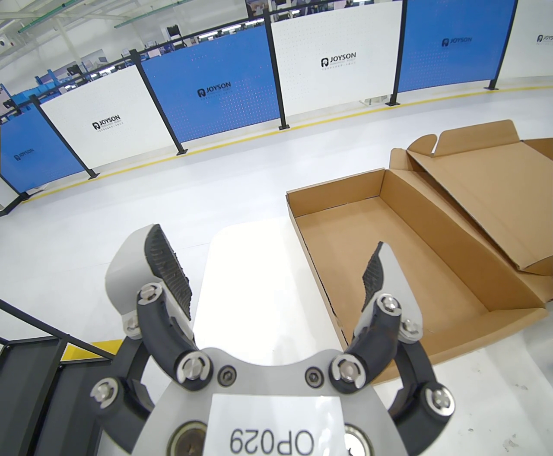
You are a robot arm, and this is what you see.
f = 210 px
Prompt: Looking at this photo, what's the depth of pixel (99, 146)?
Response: 8.1 ft

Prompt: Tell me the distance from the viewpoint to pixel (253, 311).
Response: 1.0 ft

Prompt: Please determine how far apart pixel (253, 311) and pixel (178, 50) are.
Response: 9.0 ft

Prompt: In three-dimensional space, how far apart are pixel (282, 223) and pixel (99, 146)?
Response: 10.3 ft

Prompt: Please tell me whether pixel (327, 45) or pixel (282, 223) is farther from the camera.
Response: pixel (327, 45)

